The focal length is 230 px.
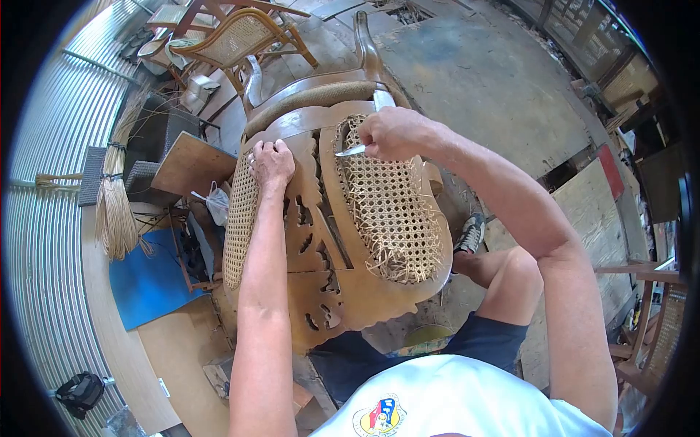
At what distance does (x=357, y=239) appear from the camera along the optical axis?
0.406 metres

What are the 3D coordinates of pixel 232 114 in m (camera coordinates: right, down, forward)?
(-0.797, -0.783, 1.219)

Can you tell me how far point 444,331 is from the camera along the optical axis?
29.60 inches

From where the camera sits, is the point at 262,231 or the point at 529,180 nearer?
the point at 529,180

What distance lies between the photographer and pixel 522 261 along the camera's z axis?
358 mm

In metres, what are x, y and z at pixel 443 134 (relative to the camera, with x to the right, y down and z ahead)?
(0.109, -0.111, 0.229)

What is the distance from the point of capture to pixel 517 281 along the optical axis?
357mm

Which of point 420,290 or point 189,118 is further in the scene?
point 189,118

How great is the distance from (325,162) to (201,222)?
112.0cm

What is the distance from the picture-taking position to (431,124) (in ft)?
0.790

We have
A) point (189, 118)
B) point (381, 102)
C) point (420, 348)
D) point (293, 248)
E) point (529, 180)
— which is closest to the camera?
point (529, 180)

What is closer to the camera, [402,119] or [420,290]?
[402,119]

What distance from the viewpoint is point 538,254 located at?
0.210 m

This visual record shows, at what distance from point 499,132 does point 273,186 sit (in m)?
1.007

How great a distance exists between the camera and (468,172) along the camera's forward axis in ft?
0.745

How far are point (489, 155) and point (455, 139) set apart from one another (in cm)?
4.6

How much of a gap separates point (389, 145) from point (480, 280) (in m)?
0.456

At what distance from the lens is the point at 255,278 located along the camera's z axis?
290 millimetres

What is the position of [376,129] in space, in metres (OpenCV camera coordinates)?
(0.035, -0.136, 0.280)

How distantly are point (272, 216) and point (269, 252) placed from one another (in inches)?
2.83

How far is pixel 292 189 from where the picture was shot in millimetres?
447

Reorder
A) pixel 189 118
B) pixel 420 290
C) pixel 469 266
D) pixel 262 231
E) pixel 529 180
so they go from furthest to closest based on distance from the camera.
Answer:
pixel 189 118, pixel 469 266, pixel 420 290, pixel 262 231, pixel 529 180

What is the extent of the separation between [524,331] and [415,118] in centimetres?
49.0
